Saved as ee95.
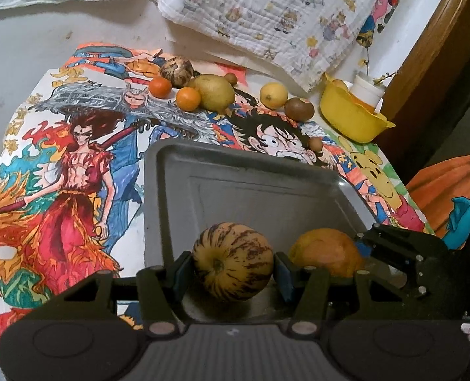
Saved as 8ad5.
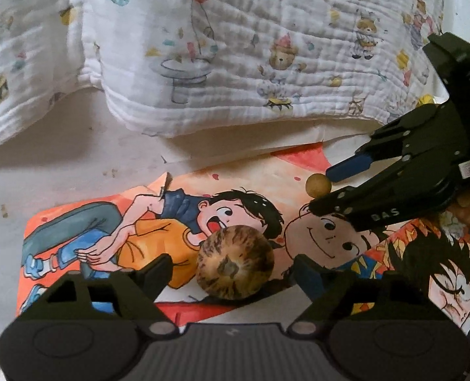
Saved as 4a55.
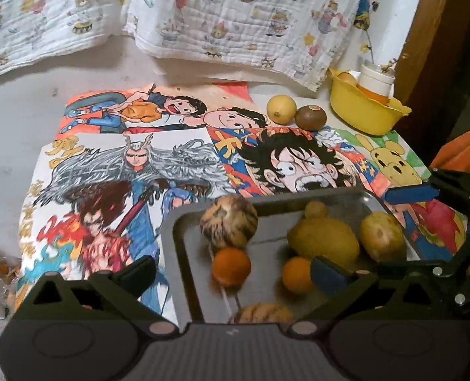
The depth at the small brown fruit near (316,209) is 271 millimeters.
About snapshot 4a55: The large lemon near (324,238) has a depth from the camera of 207 millimeters.
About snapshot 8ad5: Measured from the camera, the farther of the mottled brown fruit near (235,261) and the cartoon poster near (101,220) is the cartoon poster.
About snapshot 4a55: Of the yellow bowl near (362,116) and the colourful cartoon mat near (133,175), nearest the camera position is the colourful cartoon mat.
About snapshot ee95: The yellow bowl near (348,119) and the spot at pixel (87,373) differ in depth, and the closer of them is the spot at pixel (87,373).
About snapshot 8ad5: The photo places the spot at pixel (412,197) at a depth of 116 millimeters.
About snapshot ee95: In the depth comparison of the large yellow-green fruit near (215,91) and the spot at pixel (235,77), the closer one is the large yellow-green fruit near (215,91).
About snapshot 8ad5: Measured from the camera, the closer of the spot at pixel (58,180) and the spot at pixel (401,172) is the spot at pixel (401,172).
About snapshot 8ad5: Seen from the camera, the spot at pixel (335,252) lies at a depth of 197 millimeters.
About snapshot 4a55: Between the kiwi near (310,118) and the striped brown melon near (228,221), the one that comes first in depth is the striped brown melon.
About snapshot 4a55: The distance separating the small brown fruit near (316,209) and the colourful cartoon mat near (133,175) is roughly 220 millimeters.
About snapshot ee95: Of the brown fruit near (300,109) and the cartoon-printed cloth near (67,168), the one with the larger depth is the brown fruit.
